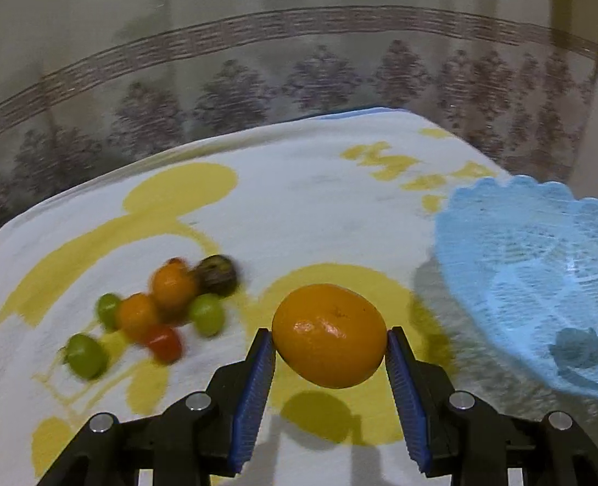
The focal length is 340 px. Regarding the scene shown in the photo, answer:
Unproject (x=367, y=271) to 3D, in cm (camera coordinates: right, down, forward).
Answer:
(5.5, 2.3, 27.1)

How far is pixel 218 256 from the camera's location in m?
0.276

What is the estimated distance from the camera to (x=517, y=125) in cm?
74.8

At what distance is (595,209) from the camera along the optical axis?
21.9cm

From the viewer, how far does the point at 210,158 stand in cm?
45.6

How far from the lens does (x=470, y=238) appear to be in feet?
0.796

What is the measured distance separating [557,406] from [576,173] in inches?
38.91

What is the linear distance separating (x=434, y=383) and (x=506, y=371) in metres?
0.148

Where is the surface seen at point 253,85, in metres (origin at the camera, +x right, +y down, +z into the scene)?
(-0.078, -0.259, 0.513)

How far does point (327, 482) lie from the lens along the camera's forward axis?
0.514 ft

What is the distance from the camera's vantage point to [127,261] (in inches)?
12.14

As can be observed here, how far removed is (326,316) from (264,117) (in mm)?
515

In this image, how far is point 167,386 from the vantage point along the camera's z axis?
0.699ft

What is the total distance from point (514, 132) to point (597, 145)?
11.42 inches

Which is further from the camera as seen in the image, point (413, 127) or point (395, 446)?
point (413, 127)

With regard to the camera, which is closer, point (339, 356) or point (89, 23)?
point (339, 356)

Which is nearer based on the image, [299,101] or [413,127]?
[413,127]

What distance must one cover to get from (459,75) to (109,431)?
63.2 cm

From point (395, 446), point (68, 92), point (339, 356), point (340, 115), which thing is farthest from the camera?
point (340, 115)

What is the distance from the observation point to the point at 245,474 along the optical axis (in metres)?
0.164

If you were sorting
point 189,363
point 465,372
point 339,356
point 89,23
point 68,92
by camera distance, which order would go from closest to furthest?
point 339,356 → point 465,372 → point 189,363 → point 89,23 → point 68,92

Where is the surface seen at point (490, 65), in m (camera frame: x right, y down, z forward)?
(0.363, -0.351, 0.513)

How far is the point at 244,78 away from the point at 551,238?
0.482 m
